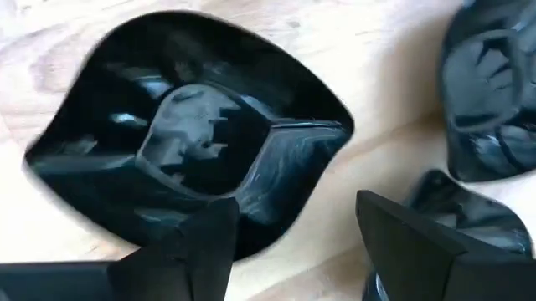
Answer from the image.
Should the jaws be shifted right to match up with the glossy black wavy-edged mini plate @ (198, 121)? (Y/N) N
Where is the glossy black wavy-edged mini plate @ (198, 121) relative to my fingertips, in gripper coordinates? left by 4.3 cm, then up by 2.6 cm, then forward by 2.5 cm
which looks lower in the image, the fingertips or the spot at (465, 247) the spot at (465, 247)
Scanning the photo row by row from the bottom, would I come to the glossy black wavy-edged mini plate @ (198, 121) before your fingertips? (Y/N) N
